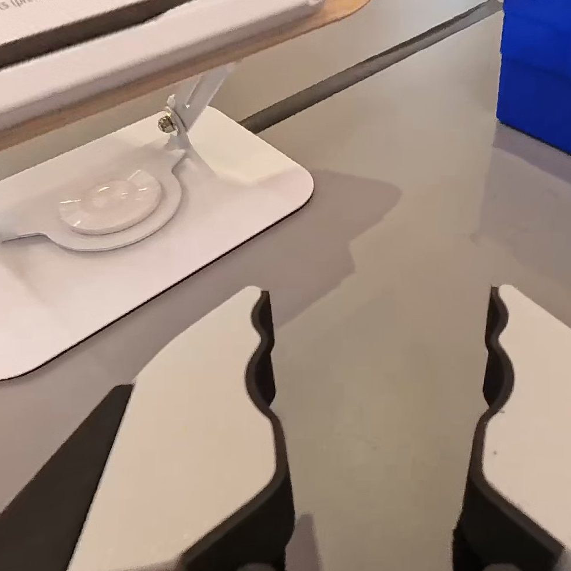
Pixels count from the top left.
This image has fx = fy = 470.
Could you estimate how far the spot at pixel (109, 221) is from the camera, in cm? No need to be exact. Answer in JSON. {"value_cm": 32}
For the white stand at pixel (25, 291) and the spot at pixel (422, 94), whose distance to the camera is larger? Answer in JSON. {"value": "spot at pixel (422, 94)"}
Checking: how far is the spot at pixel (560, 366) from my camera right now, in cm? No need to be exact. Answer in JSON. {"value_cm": 8}
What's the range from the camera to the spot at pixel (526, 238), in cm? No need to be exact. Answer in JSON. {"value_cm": 27}
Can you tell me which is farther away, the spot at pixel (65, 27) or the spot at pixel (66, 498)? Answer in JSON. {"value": "spot at pixel (65, 27)"}
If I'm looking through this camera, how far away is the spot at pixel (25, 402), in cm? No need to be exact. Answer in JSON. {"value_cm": 26}
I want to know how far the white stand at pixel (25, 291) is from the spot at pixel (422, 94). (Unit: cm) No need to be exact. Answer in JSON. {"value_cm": 32}
